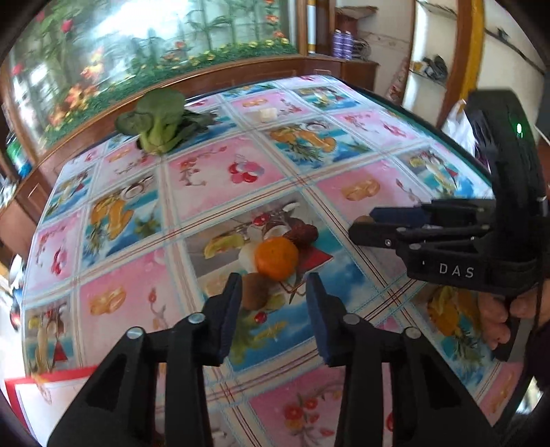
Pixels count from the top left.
Is pixel column 372, row 90 more than 0.7 m from where the picture was taken?

yes

What's the 3D distance pixel column 304, row 375 to pixel column 422, row 276? Roughly is fine.

They're about 0.10 m apart.

Which has the lower depth value, pixel column 377, row 65 or pixel column 320, row 194?

Pixel column 320, row 194, I think.

Estimate the distance between the camera and pixel column 422, row 276. Roughly is fine.

Its depth is about 0.09 m.

Kindly provide the distance between pixel column 293, row 319 and pixel column 377, row 65. Roughly is fine.

I'd say 1.77 m.

which one is more distant pixel column 293, row 319 or pixel column 411, row 236

Pixel column 293, row 319 is deeper.

Give me the depth of pixel column 304, row 375. Roughly is fine.

Approximately 0.11 m.

Now find how far pixel column 372, row 90 is from pixel column 411, row 236. Roughly is fine.

My estimate is 1.71 m.

